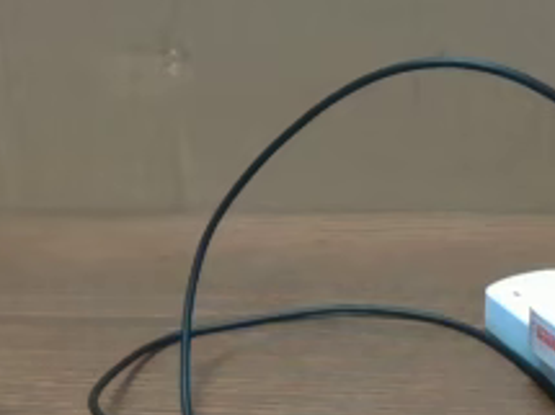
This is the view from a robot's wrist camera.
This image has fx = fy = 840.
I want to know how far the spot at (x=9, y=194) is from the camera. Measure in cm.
67.0 cm
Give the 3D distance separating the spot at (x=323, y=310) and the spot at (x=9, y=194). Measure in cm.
30.6 cm
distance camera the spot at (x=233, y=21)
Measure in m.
0.593 m
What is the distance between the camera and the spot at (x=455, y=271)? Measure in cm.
53.4 cm
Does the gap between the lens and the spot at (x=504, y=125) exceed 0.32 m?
yep
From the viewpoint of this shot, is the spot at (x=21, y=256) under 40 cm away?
nope
